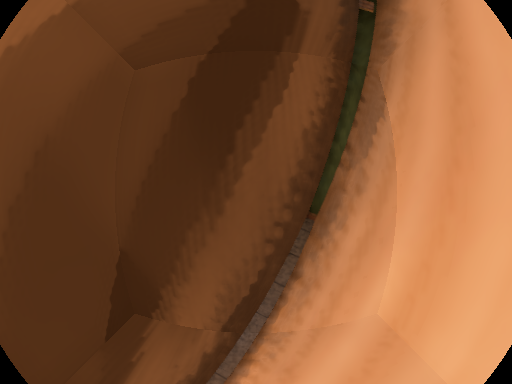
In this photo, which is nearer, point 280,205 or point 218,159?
point 218,159

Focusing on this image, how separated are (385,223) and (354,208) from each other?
215 mm

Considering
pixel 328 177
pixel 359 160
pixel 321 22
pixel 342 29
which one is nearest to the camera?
pixel 321 22

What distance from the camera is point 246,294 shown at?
412 mm

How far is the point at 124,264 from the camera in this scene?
60 millimetres

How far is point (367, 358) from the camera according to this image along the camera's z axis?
0.07m

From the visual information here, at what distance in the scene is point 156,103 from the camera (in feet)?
0.17

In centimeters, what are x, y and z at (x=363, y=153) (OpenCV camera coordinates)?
(34.2, -12.2, 49.2)

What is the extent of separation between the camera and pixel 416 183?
125mm

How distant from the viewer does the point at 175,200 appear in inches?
3.15

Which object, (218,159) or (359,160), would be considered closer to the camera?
(218,159)

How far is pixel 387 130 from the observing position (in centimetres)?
27.4

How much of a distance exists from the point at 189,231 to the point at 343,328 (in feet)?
0.61

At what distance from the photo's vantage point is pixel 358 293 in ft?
0.52

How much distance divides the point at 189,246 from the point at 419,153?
0.746 feet

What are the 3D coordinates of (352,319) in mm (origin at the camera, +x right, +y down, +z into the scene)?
(100, 132, 134)

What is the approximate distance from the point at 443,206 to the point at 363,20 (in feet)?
5.89

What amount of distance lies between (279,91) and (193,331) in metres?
0.28

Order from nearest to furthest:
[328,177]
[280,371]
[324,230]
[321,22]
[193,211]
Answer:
[193,211]
[321,22]
[280,371]
[324,230]
[328,177]

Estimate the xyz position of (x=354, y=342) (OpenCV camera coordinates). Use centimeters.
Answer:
(8.7, 13.3, 10.2)

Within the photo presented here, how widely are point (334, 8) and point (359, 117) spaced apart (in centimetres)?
94.9

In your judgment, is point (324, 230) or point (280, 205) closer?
point (280, 205)

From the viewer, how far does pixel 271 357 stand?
1.118 feet
